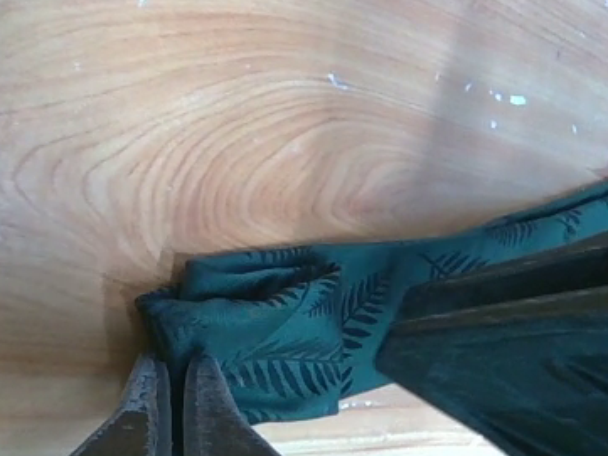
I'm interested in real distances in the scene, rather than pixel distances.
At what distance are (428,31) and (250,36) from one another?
6.0 cm

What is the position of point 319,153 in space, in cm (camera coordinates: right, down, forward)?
(0.3, -1.7, 17.5)

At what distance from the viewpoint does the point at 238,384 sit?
0.157 m

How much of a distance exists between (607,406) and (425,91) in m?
0.090

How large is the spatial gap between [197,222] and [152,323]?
0.080 feet

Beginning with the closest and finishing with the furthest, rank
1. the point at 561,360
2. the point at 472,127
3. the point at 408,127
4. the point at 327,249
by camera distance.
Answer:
the point at 561,360 → the point at 327,249 → the point at 408,127 → the point at 472,127

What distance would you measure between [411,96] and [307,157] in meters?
0.039

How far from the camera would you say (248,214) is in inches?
6.39

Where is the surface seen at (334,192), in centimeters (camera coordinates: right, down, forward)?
(0.6, -0.8, 18.1)

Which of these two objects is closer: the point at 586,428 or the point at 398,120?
the point at 586,428

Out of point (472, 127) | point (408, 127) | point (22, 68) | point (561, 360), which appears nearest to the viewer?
point (22, 68)

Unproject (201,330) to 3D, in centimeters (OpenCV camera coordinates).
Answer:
(-2.1, 2.1, 14.4)

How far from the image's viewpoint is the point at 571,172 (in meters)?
0.265

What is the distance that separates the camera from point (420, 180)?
0.205 metres

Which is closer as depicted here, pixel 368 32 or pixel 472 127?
pixel 368 32

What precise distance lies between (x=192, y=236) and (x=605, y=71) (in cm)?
17.5

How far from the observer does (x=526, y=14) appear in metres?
0.225

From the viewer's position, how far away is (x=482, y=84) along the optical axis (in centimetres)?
21.7

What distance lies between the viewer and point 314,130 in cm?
17.2

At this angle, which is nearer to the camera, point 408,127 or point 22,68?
point 22,68

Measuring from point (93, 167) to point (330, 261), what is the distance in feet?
0.215

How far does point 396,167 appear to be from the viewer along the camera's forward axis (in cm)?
19.7

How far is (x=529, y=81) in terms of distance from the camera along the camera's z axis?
0.234m
